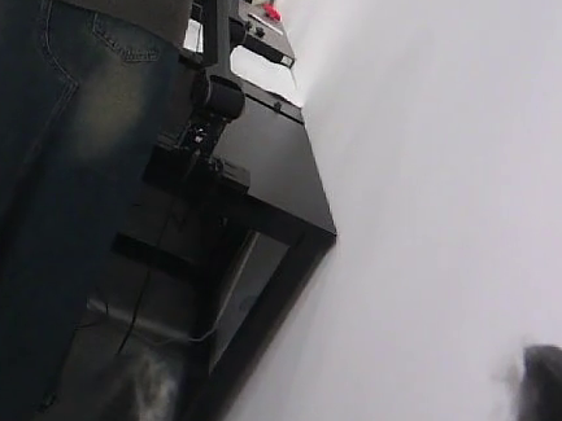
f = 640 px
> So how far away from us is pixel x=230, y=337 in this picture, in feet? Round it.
6
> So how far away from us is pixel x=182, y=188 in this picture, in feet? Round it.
4
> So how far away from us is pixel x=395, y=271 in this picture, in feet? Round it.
3
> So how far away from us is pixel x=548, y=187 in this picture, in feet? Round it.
2
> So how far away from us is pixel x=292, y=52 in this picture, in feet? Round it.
9
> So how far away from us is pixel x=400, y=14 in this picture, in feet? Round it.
5
